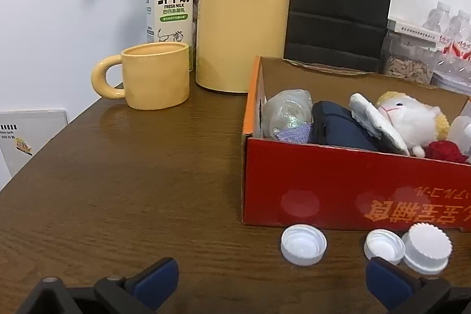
If rows were numbered upward starting from the bottom edge, which of the dark pouch or the yellow thermos jug would be in a lower-numbered row? the dark pouch
Sweeping your eyes across this photo in one direction, from which side, right or left, should you start so that the yellow thermos jug is seen before the yellow mug? right
If the ribbed cap at (x=427, y=248) and the dark pouch exchange spots in this image, where does the dark pouch sit relative to the ribbed cap at (x=427, y=248), right or left? right
If the image were flipped so that up becomes down, which side of the yellow mug would the dark pouch be on, left or right? right
A caption banner slides in from one edge of the photo. From which edge, bottom or top, must it come to cover the yellow thermos jug before the upturned cap at (x=303, y=244)? top
Which of the yellow mug or the ribbed cap at (x=427, y=248) sits with a smaller gap to the image's lower border? the ribbed cap
